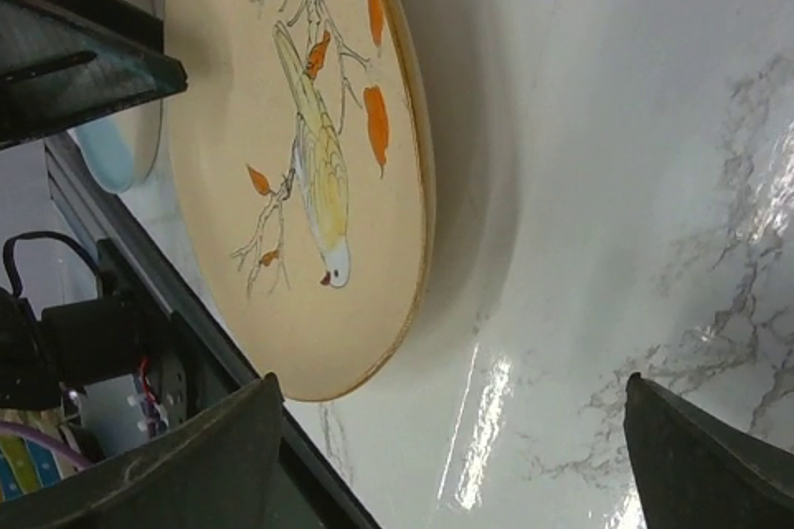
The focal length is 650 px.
Q1. Determine how far the end effector tips are from the plate @ x=296, y=128. (Unit: cm)
A1. 15.5

